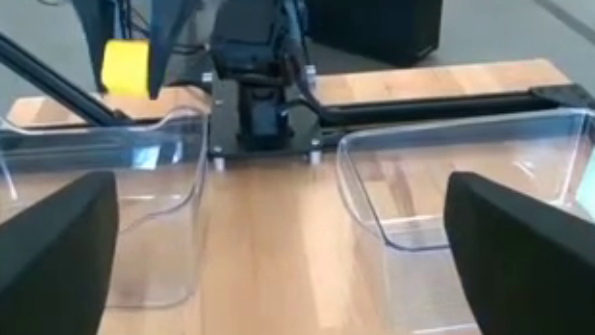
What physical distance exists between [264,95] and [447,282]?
0.28 m

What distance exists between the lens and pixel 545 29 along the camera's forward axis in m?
2.95

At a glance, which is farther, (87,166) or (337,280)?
(87,166)

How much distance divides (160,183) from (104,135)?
3.12 inches

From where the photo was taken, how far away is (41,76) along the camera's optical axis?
0.62m

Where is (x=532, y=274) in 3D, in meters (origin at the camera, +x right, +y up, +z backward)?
(0.030, -0.014, -0.087)

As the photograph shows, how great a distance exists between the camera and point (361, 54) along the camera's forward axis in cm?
268.7

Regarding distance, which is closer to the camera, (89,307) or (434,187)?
(89,307)

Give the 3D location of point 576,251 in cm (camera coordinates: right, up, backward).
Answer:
(3.3, -1.0, -8.0)

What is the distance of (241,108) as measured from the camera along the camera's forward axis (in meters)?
0.70

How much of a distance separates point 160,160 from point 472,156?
0.32 meters

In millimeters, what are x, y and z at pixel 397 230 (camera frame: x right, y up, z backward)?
(89, -56, -596)

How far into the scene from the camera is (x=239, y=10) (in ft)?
2.06

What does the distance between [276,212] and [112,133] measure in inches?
7.73

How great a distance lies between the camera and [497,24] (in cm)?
300.6

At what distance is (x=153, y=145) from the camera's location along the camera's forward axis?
67.1cm

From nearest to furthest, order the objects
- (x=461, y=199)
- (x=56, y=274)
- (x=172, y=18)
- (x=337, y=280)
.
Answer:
(x=56, y=274) < (x=461, y=199) < (x=172, y=18) < (x=337, y=280)

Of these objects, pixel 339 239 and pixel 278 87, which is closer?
pixel 339 239

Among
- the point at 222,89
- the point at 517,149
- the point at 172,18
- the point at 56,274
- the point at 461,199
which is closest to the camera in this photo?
the point at 56,274

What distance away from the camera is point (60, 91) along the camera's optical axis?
2.091 ft

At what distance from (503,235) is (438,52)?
9.063 ft

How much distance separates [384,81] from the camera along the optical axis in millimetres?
825

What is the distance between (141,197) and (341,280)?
0.755ft
